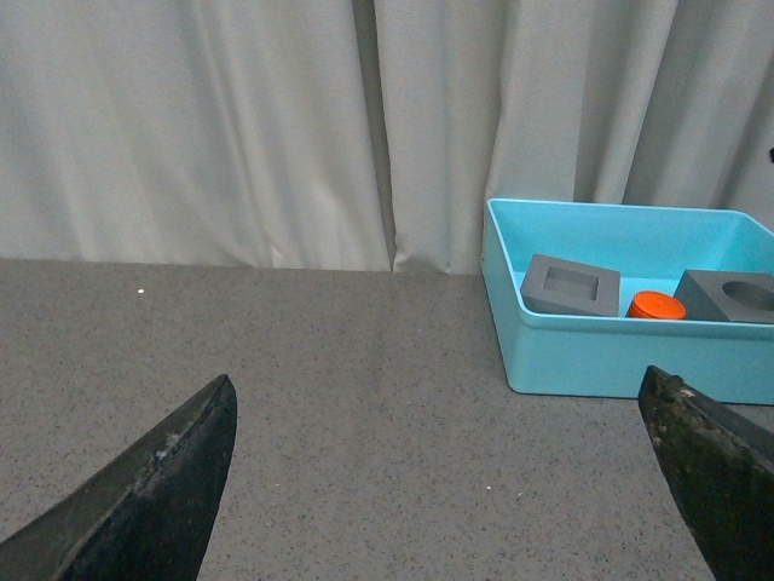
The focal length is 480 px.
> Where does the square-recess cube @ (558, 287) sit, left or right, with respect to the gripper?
right
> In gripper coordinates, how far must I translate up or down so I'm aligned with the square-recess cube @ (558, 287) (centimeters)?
16.5 cm down
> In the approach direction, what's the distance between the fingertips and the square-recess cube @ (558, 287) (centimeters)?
34.4 cm
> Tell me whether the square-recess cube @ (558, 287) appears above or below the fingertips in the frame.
above
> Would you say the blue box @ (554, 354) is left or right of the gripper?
right
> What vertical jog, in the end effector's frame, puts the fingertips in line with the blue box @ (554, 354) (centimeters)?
19.0 cm down
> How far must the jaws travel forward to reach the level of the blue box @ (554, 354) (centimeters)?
26.7 cm
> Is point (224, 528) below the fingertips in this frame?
yes
